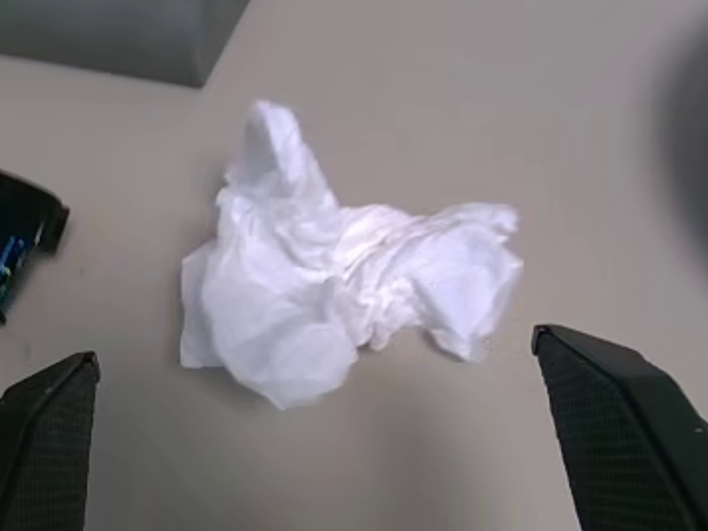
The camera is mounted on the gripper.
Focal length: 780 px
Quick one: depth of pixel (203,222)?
209 millimetres
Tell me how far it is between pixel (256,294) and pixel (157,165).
68 millimetres
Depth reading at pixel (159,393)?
176 millimetres
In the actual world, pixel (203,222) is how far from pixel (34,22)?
98 millimetres
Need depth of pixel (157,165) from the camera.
223 millimetres
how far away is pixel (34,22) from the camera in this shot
246 millimetres
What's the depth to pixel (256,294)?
176 millimetres
